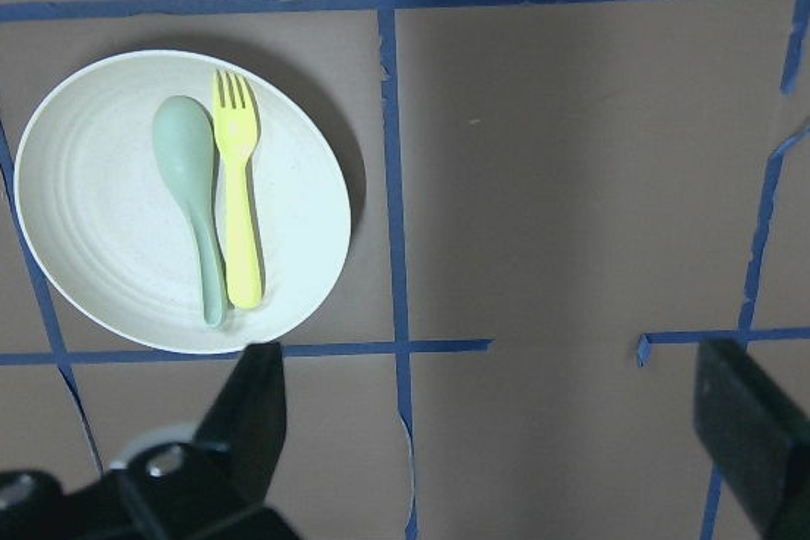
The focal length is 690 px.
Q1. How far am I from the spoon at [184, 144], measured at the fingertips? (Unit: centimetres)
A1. Approximately 31 centimeters.

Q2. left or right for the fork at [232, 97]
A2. I'm going with left.

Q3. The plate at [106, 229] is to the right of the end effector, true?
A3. nope

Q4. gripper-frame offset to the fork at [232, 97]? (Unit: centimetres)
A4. Using the gripper's own axes, the move from the fingertips to the fork at [232, 97] is 14 centimeters to the left, 4 centimeters up and 25 centimeters forward.

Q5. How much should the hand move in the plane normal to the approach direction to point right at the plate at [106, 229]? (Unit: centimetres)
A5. Go 23 centimeters to the left and 5 centimeters down.

